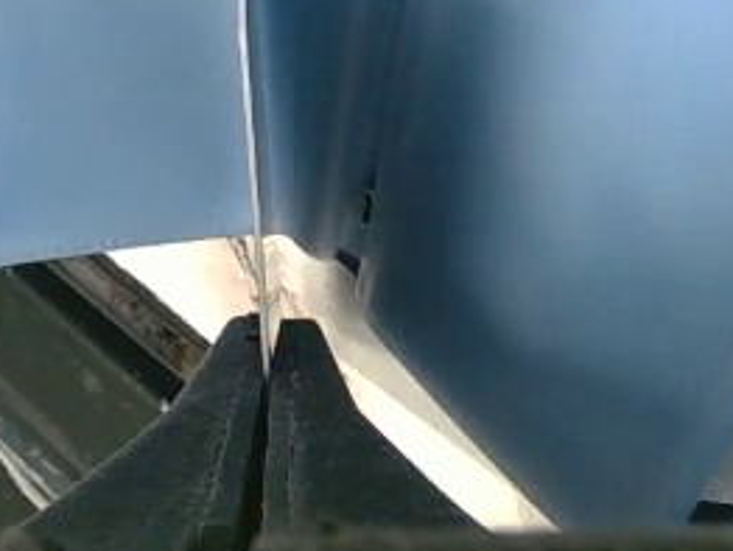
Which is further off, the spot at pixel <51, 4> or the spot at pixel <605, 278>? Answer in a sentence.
Checking the spot at pixel <51, 4> against the spot at pixel <605, 278>, the farther from the camera turns out to be the spot at pixel <51, 4>.
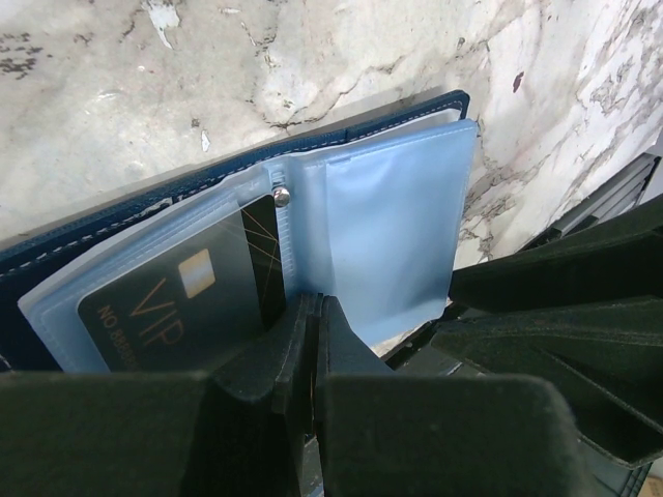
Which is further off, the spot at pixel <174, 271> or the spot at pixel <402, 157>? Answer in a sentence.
Checking the spot at pixel <174, 271> against the spot at pixel <402, 157>, the farther from the camera turns out to be the spot at pixel <402, 157>.
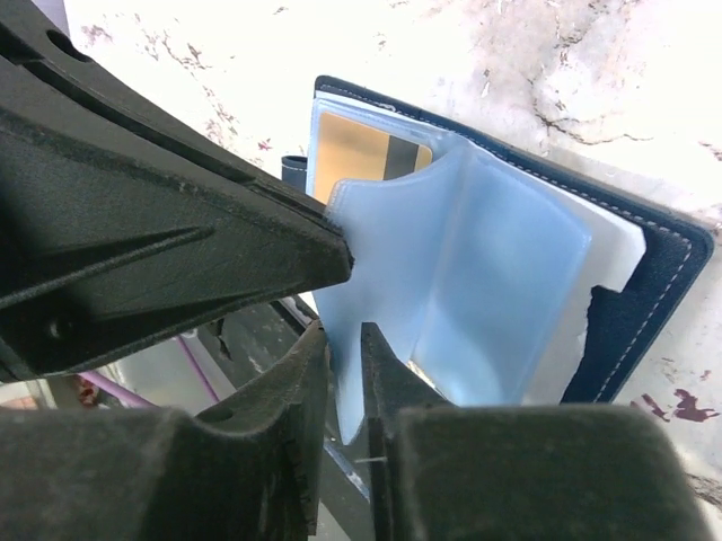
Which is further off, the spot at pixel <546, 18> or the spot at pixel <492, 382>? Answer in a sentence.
Checking the spot at pixel <546, 18> against the spot at pixel <492, 382>, the farther from the camera turns out to be the spot at pixel <492, 382>.
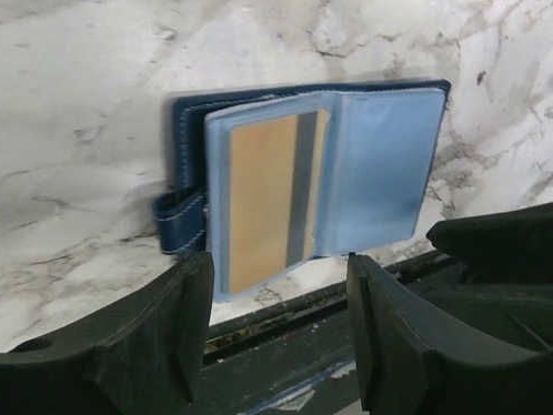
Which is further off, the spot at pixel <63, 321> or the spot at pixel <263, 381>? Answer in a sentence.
Checking the spot at pixel <63, 321> against the spot at pixel <263, 381>, the farther from the camera turns out to be the spot at pixel <263, 381>.
